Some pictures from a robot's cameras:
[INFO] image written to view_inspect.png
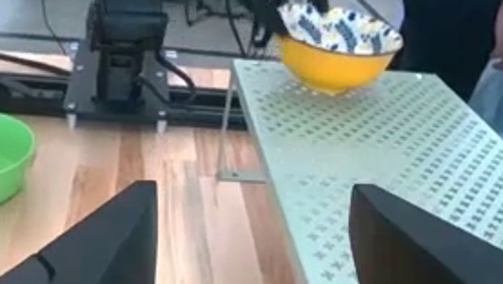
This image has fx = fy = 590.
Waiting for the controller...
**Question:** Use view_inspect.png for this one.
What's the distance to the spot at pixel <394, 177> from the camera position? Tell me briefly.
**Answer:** 44.1 centimetres, roughly.

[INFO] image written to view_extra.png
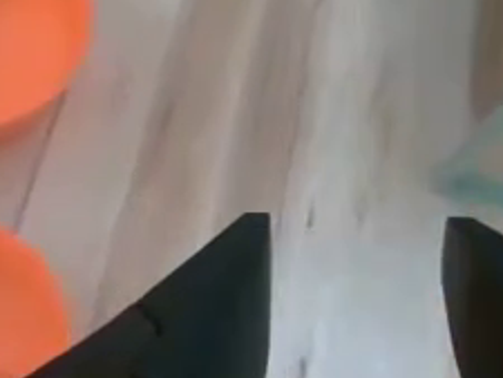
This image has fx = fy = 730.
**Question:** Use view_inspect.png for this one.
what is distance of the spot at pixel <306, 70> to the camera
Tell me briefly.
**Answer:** Depth: 51.5 centimetres.

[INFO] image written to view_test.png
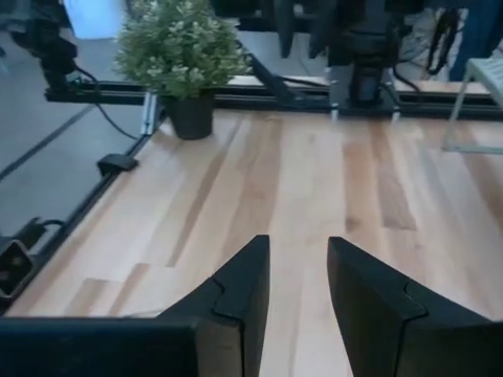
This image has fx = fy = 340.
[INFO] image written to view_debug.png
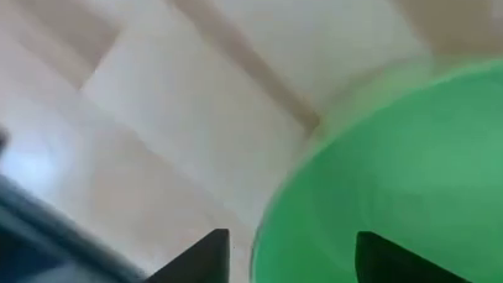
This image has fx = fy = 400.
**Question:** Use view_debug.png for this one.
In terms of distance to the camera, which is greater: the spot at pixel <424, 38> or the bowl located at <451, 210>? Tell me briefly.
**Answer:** The bowl located at <451, 210> lies farther out.

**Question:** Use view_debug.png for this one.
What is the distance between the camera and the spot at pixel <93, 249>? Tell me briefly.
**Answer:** It's about 16.8 centimetres away.

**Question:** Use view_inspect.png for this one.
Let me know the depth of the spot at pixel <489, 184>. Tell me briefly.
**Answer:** Around 45.4 centimetres.

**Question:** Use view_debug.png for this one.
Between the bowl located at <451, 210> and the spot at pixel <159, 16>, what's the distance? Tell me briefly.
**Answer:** 11.6 centimetres or so.

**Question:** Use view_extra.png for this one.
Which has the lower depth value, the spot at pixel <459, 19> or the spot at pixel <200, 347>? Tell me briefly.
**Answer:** That's the spot at pixel <200, 347>.

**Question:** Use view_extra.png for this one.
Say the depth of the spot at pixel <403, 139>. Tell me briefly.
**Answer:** The depth is 40.4 centimetres.

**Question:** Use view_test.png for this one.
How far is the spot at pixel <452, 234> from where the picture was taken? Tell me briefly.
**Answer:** It's about 37.4 centimetres away.

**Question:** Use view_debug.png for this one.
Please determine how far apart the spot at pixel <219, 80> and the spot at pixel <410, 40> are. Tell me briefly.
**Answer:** Looks like 5.8 centimetres.

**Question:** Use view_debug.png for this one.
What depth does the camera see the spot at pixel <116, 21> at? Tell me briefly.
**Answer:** The camera is 12.3 centimetres from the spot at pixel <116, 21>.

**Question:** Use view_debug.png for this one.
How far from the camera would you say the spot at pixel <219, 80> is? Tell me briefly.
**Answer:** The depth is 12.8 centimetres.

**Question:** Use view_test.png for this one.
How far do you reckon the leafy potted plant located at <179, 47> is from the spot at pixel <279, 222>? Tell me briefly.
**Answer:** My estimate is 25.8 centimetres.

